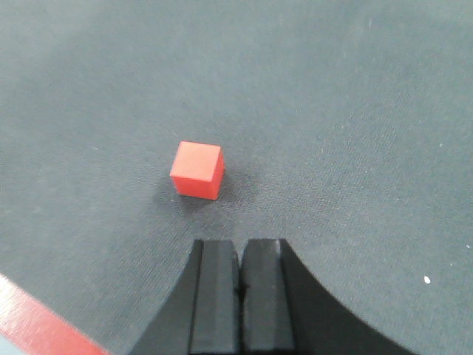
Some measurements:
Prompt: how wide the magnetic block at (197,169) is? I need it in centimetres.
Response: Looks like 4.4 centimetres.

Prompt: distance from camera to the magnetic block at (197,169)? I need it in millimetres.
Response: About 294 millimetres from the camera.

